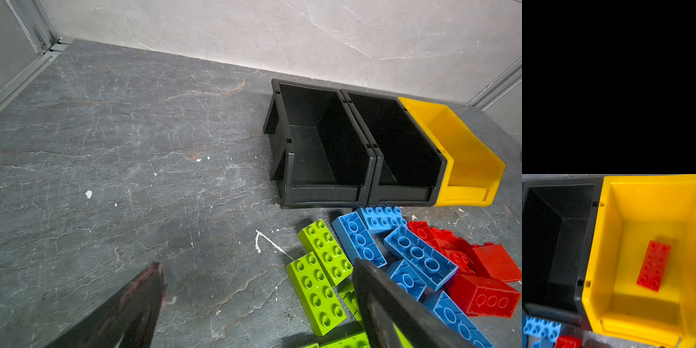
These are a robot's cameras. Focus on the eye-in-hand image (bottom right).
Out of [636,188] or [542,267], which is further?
[542,267]

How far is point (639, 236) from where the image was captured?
226mm

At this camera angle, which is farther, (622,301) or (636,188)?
(622,301)

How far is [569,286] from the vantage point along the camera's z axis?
0.245m

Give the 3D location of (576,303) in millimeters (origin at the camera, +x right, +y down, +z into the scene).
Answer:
(-35, 43, 155)

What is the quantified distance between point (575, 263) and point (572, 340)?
0.376ft

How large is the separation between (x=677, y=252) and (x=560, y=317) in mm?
189

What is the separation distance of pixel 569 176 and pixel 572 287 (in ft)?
0.704

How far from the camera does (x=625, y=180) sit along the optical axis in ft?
0.553

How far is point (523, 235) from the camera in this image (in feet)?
0.693

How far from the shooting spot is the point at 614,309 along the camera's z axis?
210 mm

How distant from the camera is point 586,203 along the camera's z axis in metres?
0.223

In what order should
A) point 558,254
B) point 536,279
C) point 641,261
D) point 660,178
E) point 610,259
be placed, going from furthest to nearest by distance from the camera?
point 558,254, point 536,279, point 641,261, point 610,259, point 660,178

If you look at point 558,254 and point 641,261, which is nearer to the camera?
point 641,261

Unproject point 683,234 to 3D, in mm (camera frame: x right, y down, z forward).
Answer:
(113, -36, 206)

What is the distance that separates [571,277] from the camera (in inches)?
9.75

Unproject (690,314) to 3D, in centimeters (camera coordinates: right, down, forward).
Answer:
(8.2, 5.1, 13.1)

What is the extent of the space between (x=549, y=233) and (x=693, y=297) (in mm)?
234

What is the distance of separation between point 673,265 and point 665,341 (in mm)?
98

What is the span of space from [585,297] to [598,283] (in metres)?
0.021

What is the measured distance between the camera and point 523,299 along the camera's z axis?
216 mm

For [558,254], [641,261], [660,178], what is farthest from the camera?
[558,254]

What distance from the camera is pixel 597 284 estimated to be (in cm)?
16.0
